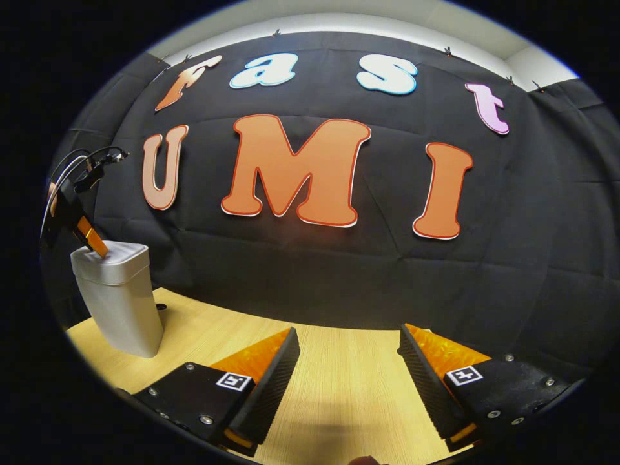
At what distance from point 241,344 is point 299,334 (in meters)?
0.184

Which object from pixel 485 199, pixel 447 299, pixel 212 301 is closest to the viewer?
pixel 485 199

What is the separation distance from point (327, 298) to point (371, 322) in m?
0.181

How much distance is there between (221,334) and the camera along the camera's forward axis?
1.646 feet

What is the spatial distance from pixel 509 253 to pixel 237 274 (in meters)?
0.894

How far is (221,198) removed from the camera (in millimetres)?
532

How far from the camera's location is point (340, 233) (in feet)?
1.677

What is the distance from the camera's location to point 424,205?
18.36 inches

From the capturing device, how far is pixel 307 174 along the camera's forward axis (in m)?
0.482

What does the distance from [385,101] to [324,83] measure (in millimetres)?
182

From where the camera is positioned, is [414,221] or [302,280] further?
[302,280]

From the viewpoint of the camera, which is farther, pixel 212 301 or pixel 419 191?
pixel 212 301

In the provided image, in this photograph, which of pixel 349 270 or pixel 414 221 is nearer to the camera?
pixel 414 221

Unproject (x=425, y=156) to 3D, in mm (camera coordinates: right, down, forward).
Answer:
(291, -229, 441)

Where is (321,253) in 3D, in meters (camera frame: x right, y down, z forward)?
(0.031, 0.062, 0.533)

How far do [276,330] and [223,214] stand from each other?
42.3cm

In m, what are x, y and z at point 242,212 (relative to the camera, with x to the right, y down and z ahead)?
(-0.181, -0.061, 0.530)

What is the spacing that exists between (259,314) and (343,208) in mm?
473

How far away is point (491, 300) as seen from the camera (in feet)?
1.579

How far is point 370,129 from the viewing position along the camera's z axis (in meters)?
0.445

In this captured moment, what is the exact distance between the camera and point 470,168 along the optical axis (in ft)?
1.404

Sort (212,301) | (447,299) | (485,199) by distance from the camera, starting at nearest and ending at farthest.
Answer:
(485,199)
(447,299)
(212,301)

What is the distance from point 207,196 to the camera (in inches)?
21.18
